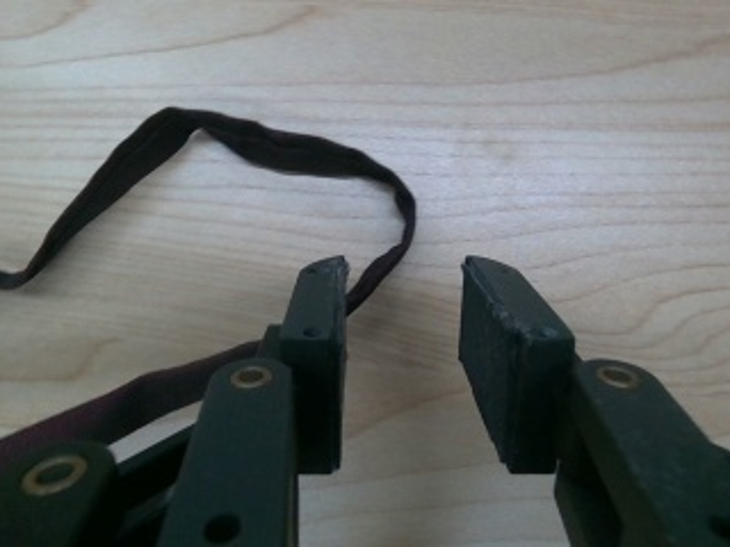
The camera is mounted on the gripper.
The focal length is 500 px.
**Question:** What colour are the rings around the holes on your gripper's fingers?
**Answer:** Brassy gold

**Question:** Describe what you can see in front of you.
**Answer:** A long, thin, dark strip of fabric lies bent across a pale wooden surface with visible grain. Two dark gripper fingers reach in from the bottom of the view, held apart, with the strip running behind the left one.

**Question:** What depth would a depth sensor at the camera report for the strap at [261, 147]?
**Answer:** 13.1 cm

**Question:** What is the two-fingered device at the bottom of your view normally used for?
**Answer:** Gripping and picking up objects

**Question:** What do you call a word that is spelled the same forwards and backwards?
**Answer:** A word that reads the same in both directions is called a palindrome.

